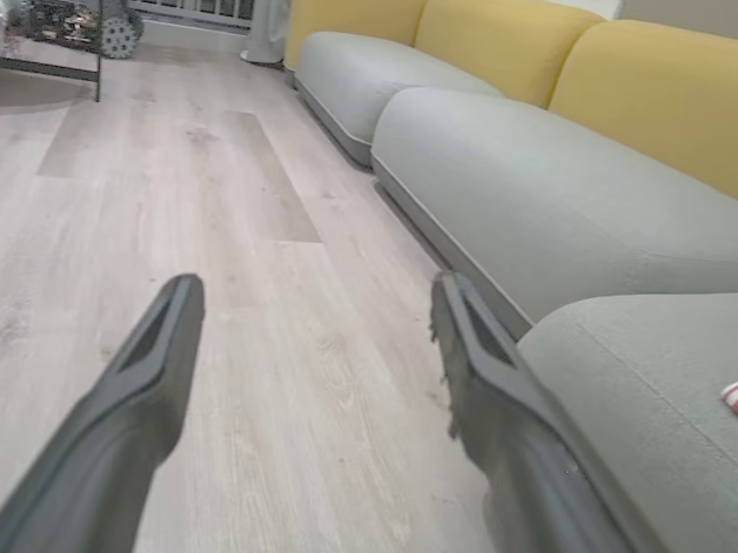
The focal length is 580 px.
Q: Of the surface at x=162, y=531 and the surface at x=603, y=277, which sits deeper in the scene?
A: The surface at x=603, y=277.
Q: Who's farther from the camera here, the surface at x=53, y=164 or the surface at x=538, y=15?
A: The surface at x=538, y=15.
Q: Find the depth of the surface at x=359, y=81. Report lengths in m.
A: Roughly 1.97 m.
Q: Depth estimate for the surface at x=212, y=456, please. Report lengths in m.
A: Roughly 0.82 m.
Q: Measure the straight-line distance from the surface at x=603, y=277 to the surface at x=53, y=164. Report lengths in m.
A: Roughly 1.40 m.
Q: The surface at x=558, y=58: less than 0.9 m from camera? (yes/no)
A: No.
